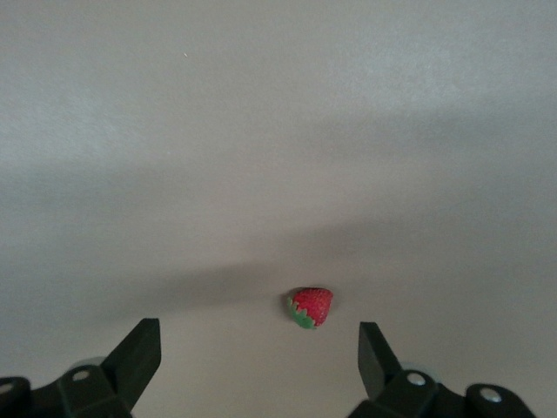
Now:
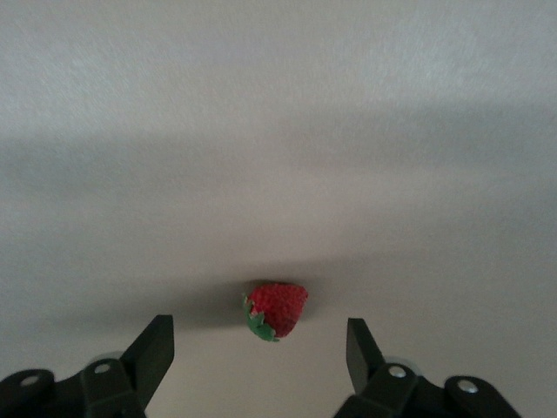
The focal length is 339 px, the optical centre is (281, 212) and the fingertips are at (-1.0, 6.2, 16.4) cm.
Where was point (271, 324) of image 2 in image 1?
[311, 316]
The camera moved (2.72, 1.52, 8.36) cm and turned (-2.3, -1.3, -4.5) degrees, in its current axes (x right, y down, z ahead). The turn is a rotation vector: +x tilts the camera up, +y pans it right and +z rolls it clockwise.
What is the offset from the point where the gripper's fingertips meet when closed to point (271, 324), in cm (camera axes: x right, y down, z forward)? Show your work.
Same point in image 1: (311, 316)
Lens distortion: small
Corrected for the turn = (311, 316) rotated by (2.3, 1.3, 4.5) degrees = (311, 304)
Shift in x = 311 - 271 = 40 px
Pixels from centre = 311 - 281 = 30 px
Depth = (focal length * move right - pixels from centre * move ahead) / shift = (339 * 2.72 - 30 * 8.36) / 40 = (922.08 - 250.8) / 40 = 671.28 / 40 = 16.8 cm
Right of the camera = (x - centre x) * depth / focal length = (271 - 281) * 16.8 / 339 = -0.5 cm
Down from the camera = (y - centre y) * depth / focal length = (324 - 212) * 16.8 / 339 = 5.6 cm
From the fingertips = (right, down, depth) - fingertips = (-0.5, 5.6, 16.8) - (-1.0, 6.2, 16.4) = (0.5, -0.6, 0.4) cm
Between the fingers? yes
